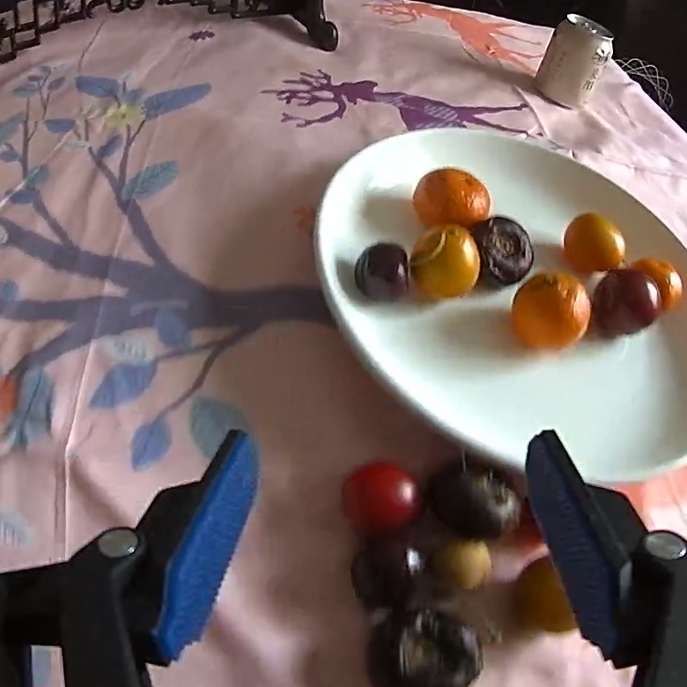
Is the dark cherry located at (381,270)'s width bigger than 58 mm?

no

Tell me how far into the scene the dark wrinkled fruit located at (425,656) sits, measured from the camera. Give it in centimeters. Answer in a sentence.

The dark wrinkled fruit located at (425,656) appears at a camera distance of 15.8 cm.

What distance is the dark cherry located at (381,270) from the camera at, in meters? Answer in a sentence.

In this image, the depth of the dark cherry located at (381,270) is roughly 0.261 m.

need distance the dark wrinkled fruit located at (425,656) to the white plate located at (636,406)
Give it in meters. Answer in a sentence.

The dark wrinkled fruit located at (425,656) and the white plate located at (636,406) are 0.178 m apart.

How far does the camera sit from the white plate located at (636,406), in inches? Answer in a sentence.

The estimated depth of the white plate located at (636,406) from the camera is 10.6 in.

